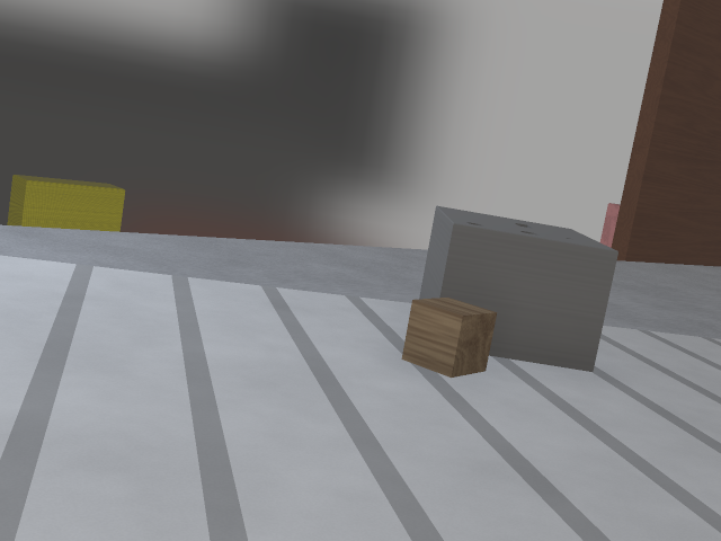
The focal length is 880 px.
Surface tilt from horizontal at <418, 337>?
90 degrees
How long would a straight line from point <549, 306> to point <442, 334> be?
3.3 inches
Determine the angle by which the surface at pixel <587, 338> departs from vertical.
0 degrees
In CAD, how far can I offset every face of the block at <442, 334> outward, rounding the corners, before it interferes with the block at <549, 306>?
0.6 inches
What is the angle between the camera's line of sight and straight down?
81 degrees
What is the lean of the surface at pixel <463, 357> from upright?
0 degrees
